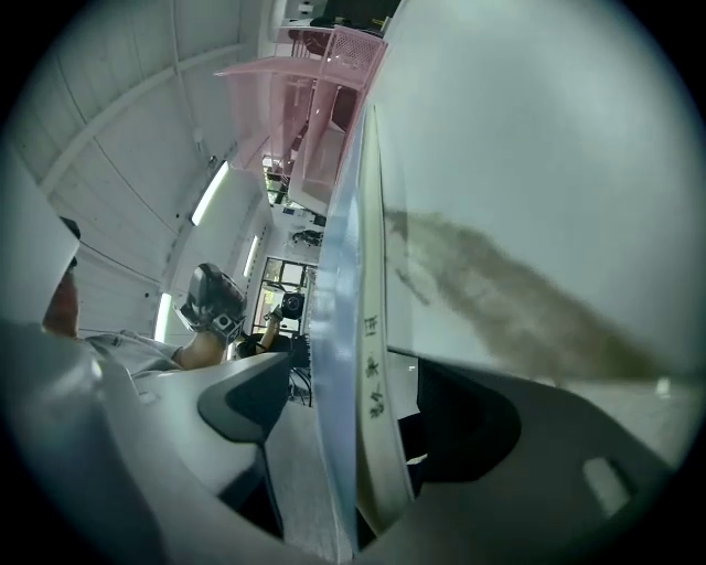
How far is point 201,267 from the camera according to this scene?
21.6 cm

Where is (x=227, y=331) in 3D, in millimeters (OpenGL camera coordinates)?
(-241, -104, -266)

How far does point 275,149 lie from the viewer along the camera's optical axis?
0.307 m

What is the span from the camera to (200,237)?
7.548 feet

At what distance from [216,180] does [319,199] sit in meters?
2.684

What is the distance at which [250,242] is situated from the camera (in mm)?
4258

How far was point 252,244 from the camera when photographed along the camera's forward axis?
14.010 ft

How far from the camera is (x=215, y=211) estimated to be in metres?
2.581

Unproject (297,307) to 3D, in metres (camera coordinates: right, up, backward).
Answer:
(-0.559, -0.298, -1.580)

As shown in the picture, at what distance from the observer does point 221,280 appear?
254mm

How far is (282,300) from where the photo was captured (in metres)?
1.601

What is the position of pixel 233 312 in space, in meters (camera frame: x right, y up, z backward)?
(-0.238, -0.070, -0.284)

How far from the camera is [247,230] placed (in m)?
3.932
